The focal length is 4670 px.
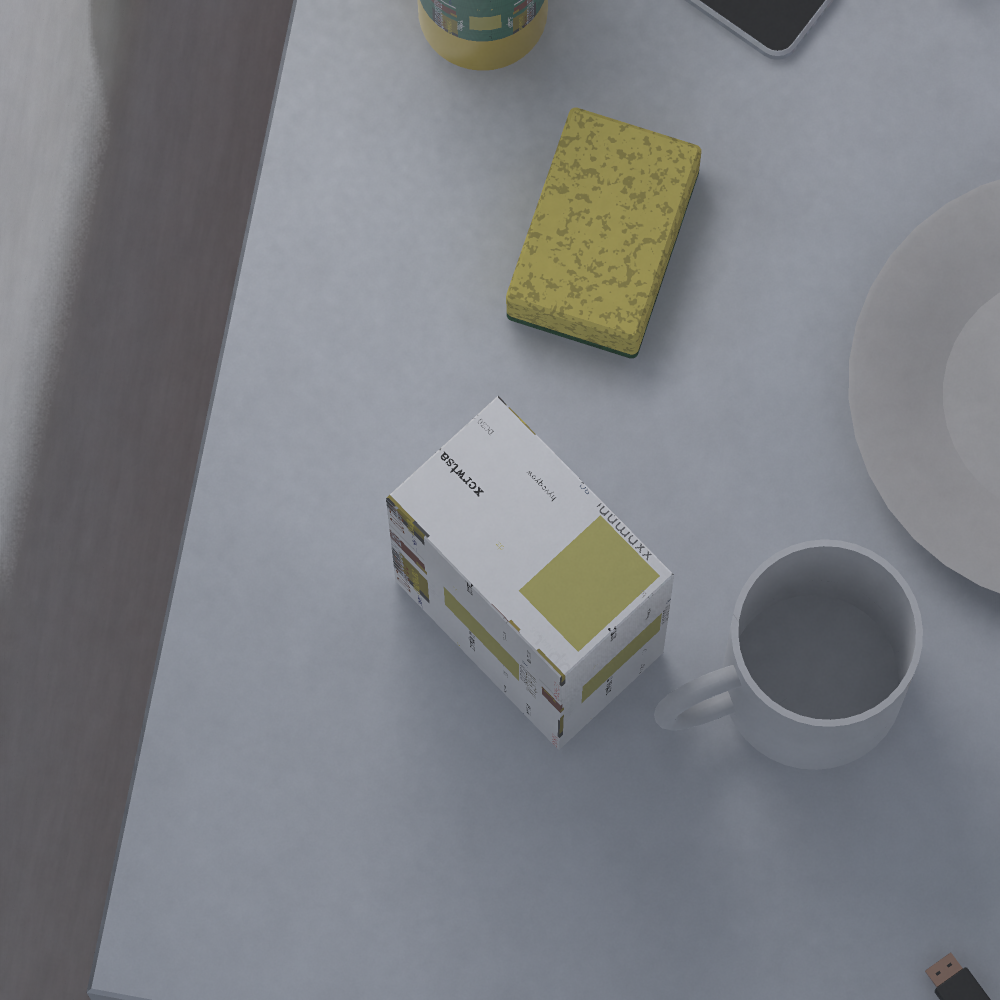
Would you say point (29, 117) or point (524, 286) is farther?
point (524, 286)

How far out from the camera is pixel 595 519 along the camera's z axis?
6.363 feet

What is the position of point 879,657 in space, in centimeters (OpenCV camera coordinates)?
(16.9, 7.0, 207.9)

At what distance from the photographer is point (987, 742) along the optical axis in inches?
81.64

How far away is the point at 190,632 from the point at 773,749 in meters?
0.266

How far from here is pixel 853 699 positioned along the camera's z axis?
81.67 inches

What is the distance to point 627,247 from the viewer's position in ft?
6.874

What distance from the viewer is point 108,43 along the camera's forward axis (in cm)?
212.2

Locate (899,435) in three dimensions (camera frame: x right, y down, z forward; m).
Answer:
(0.179, -0.029, 2.093)

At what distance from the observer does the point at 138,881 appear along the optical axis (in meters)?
2.060

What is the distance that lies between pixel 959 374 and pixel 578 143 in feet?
0.660

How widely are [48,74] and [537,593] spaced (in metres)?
0.302

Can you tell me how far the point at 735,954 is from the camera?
2051 millimetres

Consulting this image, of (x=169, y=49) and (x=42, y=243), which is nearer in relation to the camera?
(x=42, y=243)

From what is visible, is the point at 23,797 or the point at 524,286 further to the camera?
the point at 23,797

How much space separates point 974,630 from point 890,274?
165mm

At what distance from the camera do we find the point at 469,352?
6.949ft
